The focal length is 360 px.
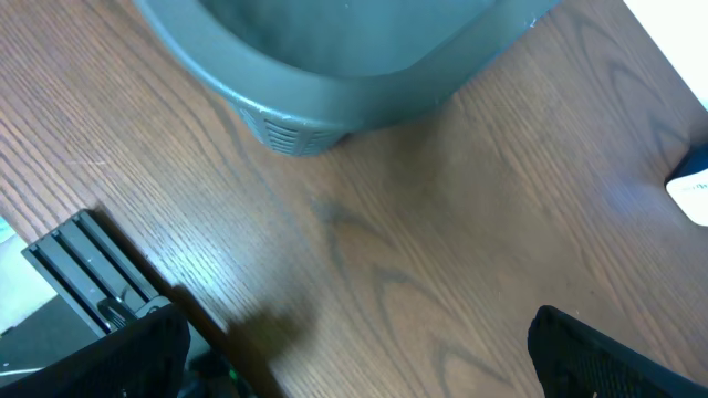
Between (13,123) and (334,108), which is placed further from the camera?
(13,123)

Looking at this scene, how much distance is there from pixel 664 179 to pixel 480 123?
0.989 feet

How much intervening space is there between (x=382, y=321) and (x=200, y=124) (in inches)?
11.49

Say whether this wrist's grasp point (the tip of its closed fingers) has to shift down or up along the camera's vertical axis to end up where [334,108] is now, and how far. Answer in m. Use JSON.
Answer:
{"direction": "up", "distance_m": 0.069}

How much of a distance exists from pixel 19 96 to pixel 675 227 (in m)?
0.816

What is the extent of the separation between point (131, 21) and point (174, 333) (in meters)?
0.414

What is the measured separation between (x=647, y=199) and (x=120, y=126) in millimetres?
675

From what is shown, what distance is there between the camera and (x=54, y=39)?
14.24 inches

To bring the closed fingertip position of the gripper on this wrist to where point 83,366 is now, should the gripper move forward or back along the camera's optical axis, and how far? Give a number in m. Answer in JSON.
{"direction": "back", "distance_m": 0.031}

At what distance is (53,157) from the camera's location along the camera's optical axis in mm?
349

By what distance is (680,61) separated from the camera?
1.777ft

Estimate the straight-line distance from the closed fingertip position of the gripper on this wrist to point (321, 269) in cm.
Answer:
30.3

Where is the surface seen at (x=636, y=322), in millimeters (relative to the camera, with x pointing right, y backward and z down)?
(373, -474, 164)

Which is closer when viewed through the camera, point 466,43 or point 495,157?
point 466,43

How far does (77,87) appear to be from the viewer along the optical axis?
36.1cm

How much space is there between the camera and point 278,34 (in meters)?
0.343

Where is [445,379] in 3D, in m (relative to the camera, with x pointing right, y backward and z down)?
(0.101, -0.408, 0.206)

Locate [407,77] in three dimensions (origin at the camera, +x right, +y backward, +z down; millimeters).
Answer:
(21, -148, -50)

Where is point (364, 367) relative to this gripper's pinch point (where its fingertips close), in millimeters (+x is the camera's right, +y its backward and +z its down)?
(9, -295, 150)

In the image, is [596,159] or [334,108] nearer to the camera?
[334,108]

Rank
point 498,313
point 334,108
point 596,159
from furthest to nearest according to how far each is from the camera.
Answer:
point 596,159 > point 498,313 > point 334,108

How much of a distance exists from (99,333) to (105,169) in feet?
0.519

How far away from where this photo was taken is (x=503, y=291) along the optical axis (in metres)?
0.437

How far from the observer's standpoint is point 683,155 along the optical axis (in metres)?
0.530

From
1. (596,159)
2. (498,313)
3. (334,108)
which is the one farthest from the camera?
(596,159)

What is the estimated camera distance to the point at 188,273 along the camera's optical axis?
36.3cm

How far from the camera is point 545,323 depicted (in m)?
0.089
